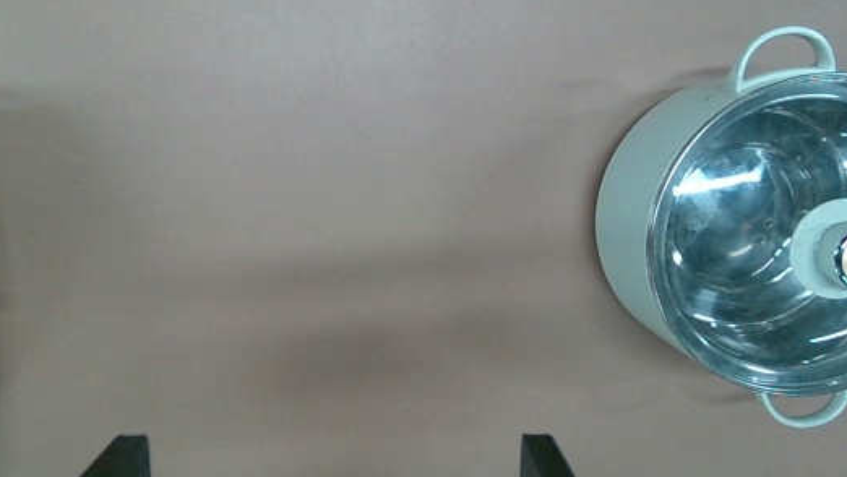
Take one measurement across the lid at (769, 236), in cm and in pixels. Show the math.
True span ≈ 23.3 cm
Opposite edges: (769, 85), (769, 390)
Span in the image = 390 - 85 = 305 px
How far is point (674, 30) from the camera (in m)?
0.56
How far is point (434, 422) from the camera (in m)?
0.62
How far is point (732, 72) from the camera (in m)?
0.46
